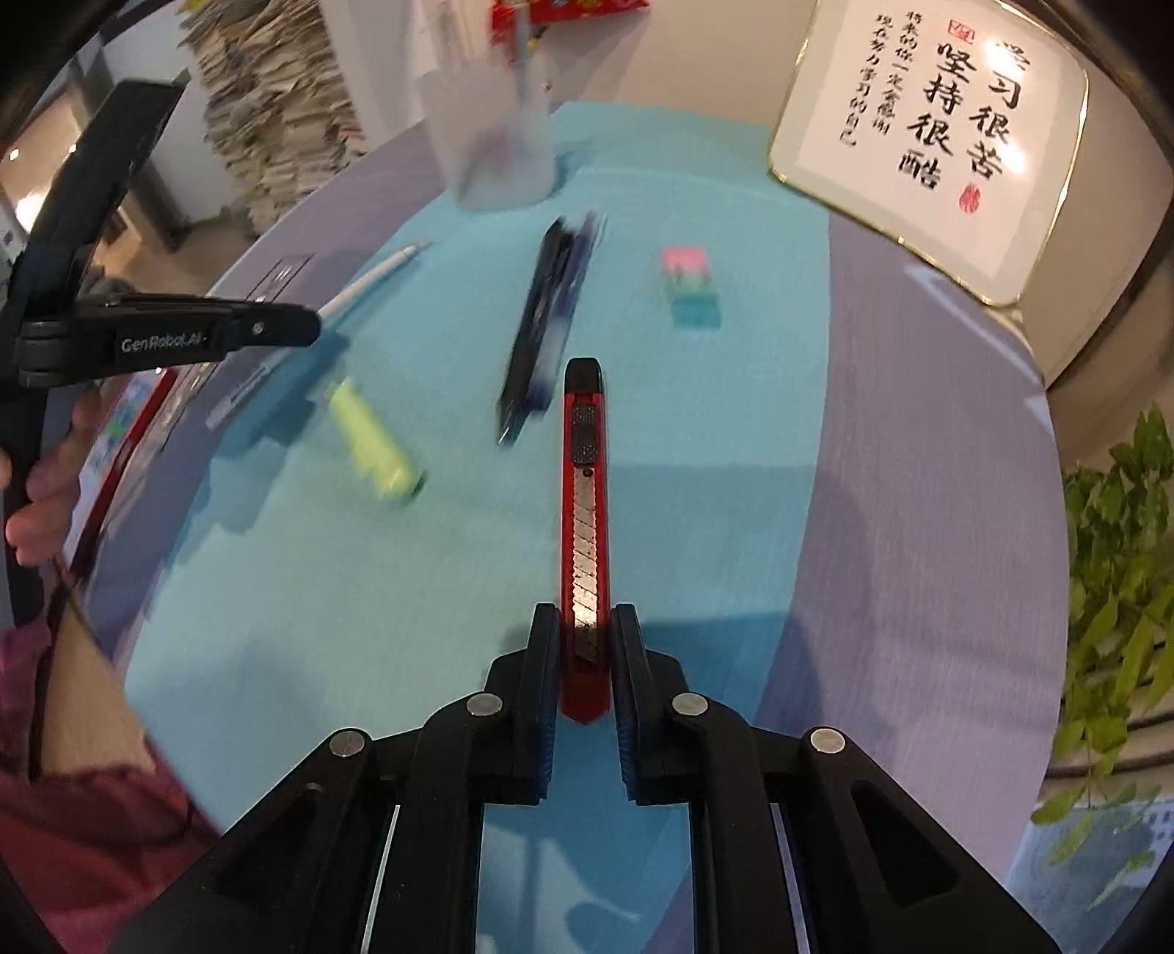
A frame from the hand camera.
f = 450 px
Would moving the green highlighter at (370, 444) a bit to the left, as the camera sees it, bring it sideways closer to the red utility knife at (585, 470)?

No.

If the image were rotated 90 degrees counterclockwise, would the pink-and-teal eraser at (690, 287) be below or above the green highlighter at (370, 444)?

Above.

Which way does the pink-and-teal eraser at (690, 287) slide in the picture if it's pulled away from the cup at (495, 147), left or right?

Right.

